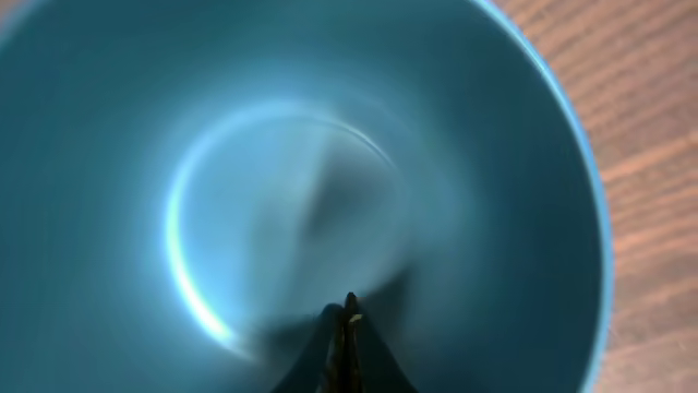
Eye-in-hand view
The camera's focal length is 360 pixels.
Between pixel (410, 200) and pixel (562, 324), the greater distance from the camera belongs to pixel (410, 200).
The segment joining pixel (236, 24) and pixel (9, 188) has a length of 8 centimeters.
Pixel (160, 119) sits 12 centimeters from the camera.
